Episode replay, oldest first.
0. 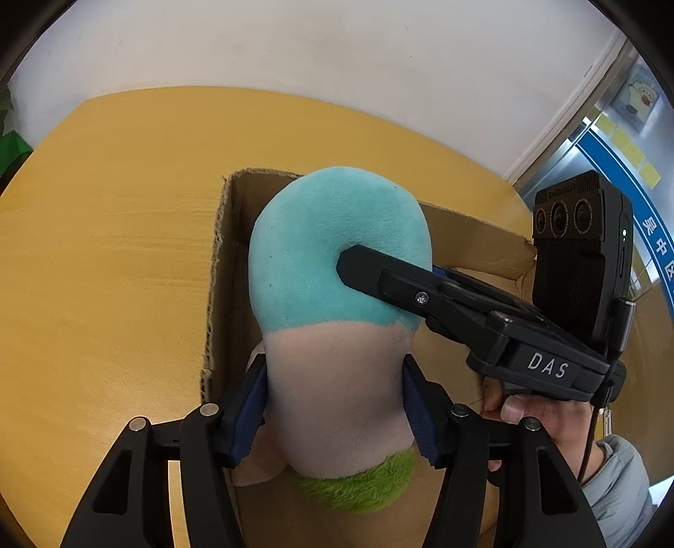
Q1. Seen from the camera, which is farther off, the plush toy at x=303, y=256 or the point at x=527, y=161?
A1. the point at x=527, y=161

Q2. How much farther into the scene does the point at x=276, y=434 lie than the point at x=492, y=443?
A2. around 4.8 centimetres

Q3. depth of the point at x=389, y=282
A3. around 10.4 centimetres

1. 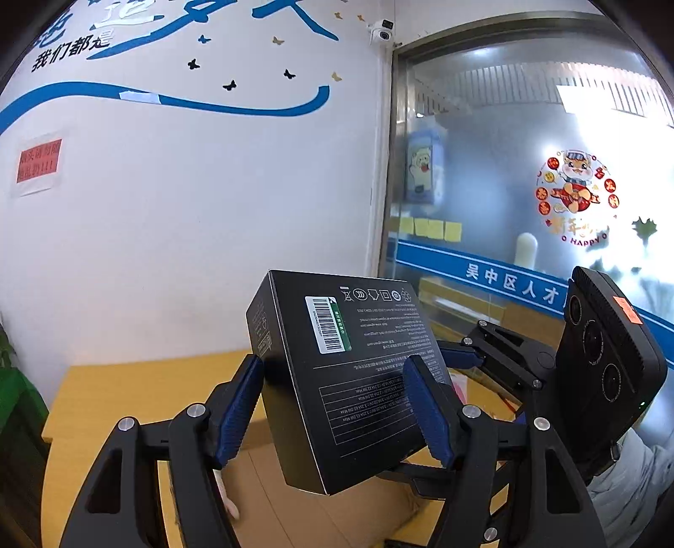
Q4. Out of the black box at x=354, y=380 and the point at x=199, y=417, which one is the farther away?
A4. the black box at x=354, y=380

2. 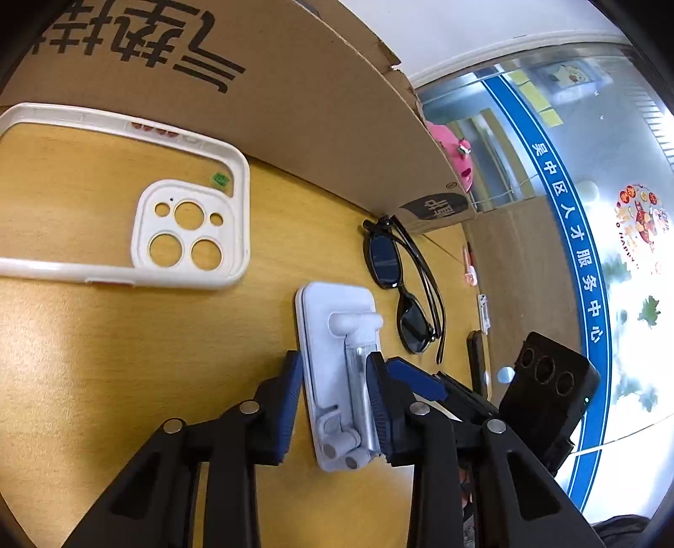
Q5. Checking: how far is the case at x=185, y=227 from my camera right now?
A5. around 9.6 centimetres

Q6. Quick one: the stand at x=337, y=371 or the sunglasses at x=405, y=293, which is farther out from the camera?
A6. the sunglasses

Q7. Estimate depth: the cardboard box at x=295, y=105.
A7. around 9.5 centimetres

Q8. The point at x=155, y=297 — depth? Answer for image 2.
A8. around 8.2 centimetres

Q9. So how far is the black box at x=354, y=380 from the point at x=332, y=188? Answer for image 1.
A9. around 96.5 centimetres

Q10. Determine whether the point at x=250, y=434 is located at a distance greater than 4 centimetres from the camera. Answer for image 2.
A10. yes

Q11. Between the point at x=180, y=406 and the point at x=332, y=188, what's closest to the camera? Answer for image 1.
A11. the point at x=180, y=406

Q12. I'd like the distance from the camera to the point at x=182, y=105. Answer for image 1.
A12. around 57.1 centimetres

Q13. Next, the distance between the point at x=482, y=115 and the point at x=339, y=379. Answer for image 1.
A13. around 107.6 centimetres

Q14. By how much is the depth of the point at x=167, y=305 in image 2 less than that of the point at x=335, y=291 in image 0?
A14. 2.6 centimetres

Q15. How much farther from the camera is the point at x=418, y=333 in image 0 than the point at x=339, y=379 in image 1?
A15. 11.5 centimetres

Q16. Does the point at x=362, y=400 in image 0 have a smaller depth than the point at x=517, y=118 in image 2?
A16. yes

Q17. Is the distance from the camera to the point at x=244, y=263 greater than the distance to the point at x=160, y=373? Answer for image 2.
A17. yes

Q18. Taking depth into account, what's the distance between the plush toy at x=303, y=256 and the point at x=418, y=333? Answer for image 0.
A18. around 15.1 centimetres

